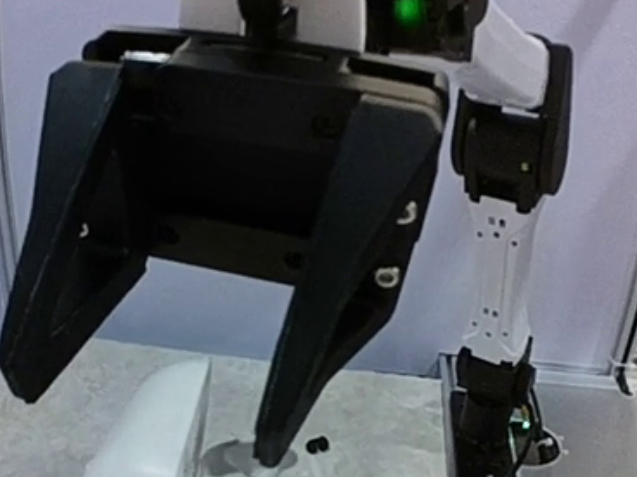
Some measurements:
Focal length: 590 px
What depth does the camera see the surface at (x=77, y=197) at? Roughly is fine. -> 12 centimetres
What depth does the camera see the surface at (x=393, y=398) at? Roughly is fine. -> 77 centimetres
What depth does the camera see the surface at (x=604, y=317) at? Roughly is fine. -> 83 centimetres
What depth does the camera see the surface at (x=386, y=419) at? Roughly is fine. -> 72 centimetres
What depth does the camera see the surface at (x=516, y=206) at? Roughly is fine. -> 50 centimetres
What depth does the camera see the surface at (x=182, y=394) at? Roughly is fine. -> 9 centimetres
